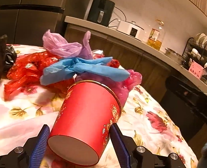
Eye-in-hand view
Of the tipped red cup located at (87,117) and the surface at (92,45), nearest the camera position is the tipped red cup located at (87,117).
Of the floral tablecloth located at (6,113) and the surface at (173,74), nearest the camera position is the floral tablecloth located at (6,113).
Of the surface at (43,145) and the surface at (31,40), nearest the camera position is the surface at (43,145).
Of the surface at (108,34) and the surface at (77,82), nearest the camera position is the surface at (77,82).
The segment joining the tipped red cup located at (87,117) and the floral tablecloth located at (6,113) has a length of 116 mm.
